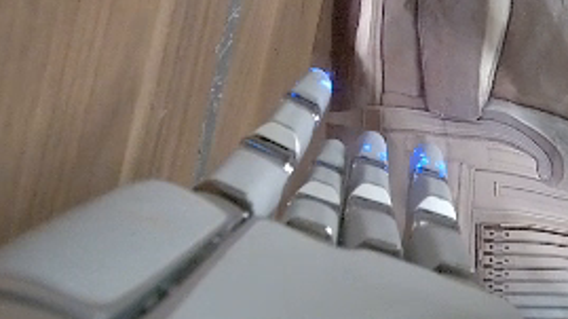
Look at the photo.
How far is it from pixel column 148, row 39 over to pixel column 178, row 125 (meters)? 0.058
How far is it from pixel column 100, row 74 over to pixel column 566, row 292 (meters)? 0.489
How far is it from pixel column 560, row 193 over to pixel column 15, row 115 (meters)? 0.543
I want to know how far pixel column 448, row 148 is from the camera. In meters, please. 0.503
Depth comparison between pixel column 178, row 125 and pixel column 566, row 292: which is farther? pixel column 566, row 292
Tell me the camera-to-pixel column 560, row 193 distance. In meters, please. 0.519
